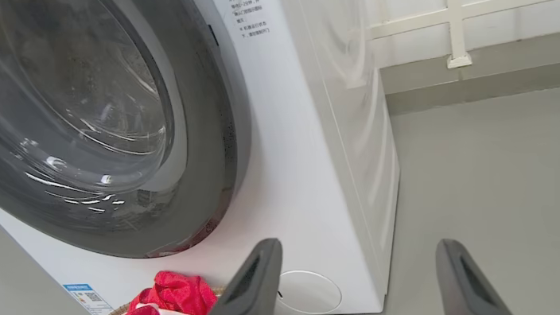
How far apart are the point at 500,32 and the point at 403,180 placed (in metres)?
0.688

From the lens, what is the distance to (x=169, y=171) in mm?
502

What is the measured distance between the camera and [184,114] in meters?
0.432

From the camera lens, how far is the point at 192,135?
44.1cm

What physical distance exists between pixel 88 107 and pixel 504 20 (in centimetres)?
117.9

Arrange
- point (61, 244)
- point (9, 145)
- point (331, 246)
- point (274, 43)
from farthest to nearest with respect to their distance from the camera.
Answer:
point (61, 244), point (9, 145), point (331, 246), point (274, 43)

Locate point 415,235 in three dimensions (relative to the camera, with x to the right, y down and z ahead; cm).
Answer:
(25.6, 14.9, 70.9)

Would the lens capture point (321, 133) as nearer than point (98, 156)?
Yes

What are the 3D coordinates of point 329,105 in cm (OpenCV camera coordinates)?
(5.9, -6.1, 46.3)

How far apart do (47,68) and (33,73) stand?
3.1cm

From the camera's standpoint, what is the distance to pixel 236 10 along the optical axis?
390mm

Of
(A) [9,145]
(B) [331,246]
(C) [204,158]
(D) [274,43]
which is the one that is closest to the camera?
(D) [274,43]

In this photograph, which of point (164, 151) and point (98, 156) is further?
point (98, 156)

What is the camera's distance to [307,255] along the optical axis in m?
0.538

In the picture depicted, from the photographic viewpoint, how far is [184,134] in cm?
45.2

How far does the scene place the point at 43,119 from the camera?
0.611 metres

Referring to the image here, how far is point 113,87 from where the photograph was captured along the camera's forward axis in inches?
20.86

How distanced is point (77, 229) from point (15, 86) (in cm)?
21.1

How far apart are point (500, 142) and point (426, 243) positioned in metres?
0.359

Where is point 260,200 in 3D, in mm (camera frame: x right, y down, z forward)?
(-24, 55, 508)

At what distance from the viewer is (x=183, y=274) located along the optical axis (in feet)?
2.098

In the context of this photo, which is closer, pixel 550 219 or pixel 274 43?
pixel 274 43

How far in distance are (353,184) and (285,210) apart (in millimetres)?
96
